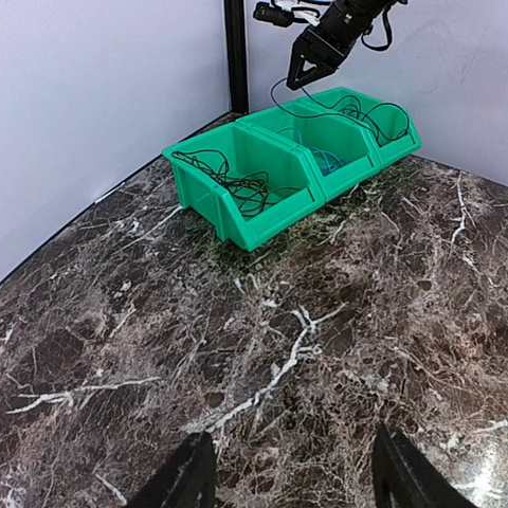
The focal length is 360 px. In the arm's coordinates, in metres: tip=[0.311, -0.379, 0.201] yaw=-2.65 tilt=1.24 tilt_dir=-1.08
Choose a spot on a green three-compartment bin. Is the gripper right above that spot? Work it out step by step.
Green three-compartment bin: pixel (298, 153)
Spot straight below the gripper: below the image
Offset right in the image ≈ 0.010 m
Offset up in the image ≈ 0.359 m
Image right, in the arm's axes = (cos(yaw), sin(yaw)) = (cos(-2.65), sin(-2.65)) = (-0.882, -0.472)
Image up, in the arm's axes = (-sin(yaw), cos(yaw)) = (0.472, -0.882)
Move = offset right × image right + offset up × image up = 0.010 × (-0.882, -0.472) + 0.359 × (0.472, -0.882) = (0.161, -0.321) m
Target = tip + move = (0.311, -0.379) + (0.161, -0.321) = (0.472, -0.700) m
Distance to move = √(0.161² + (-0.321)²) = 0.359 m
Lined up (within 0.02 m)? 0.359 ≥ 0.02, so no
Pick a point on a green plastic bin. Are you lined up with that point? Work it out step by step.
Green plastic bin: pixel (251, 152)
Spot straight below the gripper: below the image
Offset right in the image ≈ -0.052 m
Offset up in the image ≈ 0.417 m
Image right, in the arm's axes = (cos(yaw), sin(yaw)) = (cos(-2.65), sin(-2.65)) = (-0.882, -0.472)
Image up, in the arm's axes = (-sin(yaw), cos(yaw)) = (0.472, -0.882)
Move = offset right × image right + offset up × image up = -0.052 × (-0.882, -0.472) + 0.417 × (0.472, -0.882) = (0.243, -0.343) m
Target = tip + move = (0.311, -0.379) + (0.243, -0.343) = (0.554, -0.722) m
Distance to move = √(0.243² + (-0.343)²) = 0.420 m
Lined up (within 0.02 m)? 0.420 ≥ 0.02, so no
